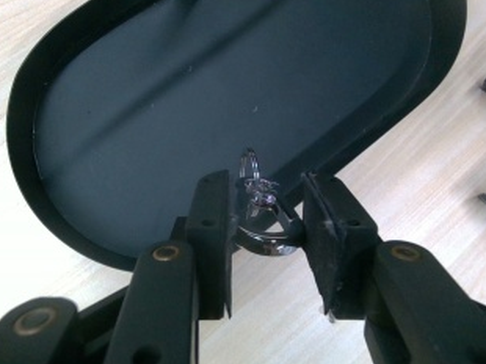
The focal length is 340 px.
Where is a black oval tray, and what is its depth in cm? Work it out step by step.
Pixel: (173, 77)
Edge pixels: (8, 129), (388, 129)
Size in pixels = 388 − 8 = 380 px
Real size ≈ 22.6 cm
Depth = focal length × real size / size in pixels = 340 × 22.6 / 380 = 20.2 cm
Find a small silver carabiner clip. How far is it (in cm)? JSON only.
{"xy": [279, 243], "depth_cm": 9.9}
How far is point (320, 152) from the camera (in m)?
0.228
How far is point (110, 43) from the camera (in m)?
0.204
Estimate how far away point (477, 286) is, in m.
0.252
